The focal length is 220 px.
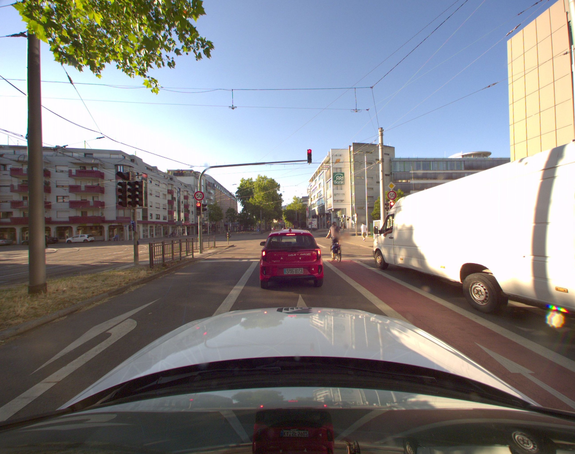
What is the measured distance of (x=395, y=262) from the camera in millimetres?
6816

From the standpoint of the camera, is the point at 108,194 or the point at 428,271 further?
the point at 108,194

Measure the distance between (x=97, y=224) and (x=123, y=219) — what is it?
4679mm

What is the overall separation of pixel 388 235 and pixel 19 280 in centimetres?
1294

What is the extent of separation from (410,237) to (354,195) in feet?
192

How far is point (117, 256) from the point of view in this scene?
14.2 metres

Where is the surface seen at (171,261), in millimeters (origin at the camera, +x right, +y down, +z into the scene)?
(-5117, 1518, 9197)

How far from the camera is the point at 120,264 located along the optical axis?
34.6 ft

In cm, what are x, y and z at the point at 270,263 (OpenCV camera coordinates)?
(-50, 88, 514)

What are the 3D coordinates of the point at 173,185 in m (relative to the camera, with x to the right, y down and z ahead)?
(-33.01, -11.15, 59.95)

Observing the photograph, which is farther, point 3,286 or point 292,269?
point 3,286

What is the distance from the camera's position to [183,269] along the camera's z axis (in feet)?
26.9

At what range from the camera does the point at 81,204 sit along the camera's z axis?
38.6m

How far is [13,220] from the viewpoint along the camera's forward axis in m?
36.8

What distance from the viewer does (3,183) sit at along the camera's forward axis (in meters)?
37.8

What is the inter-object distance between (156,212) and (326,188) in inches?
2028

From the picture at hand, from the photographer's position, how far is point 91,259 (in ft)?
43.2

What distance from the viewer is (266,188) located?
214ft

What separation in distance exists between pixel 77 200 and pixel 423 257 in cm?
5552

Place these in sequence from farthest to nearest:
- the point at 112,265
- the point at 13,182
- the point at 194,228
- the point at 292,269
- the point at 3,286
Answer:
the point at 194,228
the point at 13,182
the point at 112,265
the point at 3,286
the point at 292,269

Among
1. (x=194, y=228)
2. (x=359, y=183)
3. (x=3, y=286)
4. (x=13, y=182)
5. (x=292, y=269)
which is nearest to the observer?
(x=292, y=269)

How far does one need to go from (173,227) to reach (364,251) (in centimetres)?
6149
